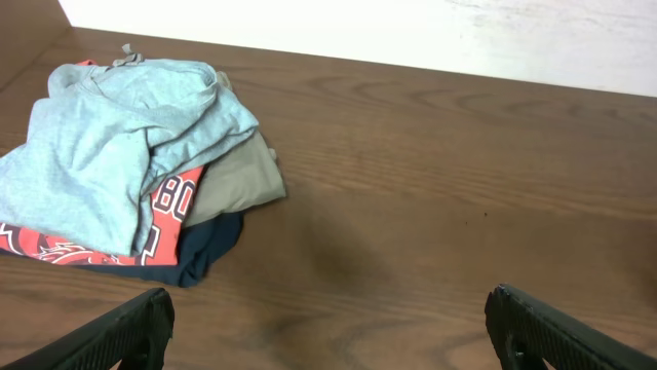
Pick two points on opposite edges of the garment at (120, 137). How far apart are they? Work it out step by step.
Physical size ≈ 22.6 cm
Endpoints: (33, 229), (192, 61)
Size in pixels = √((192 - 33)² + (229 - 61)²) = 231 px
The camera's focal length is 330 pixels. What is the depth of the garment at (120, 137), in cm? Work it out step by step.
Distance = focal length · physical size / size in pixels = 330 · 22.6 / 231 = 32.3 cm
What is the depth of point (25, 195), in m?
0.298
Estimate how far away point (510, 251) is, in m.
0.464
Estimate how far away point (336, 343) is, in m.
0.371
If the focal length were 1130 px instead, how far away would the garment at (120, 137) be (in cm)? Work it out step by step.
Distance = focal length · physical size / size in pixels = 1130 · 22.6 / 231 = 110.6 cm
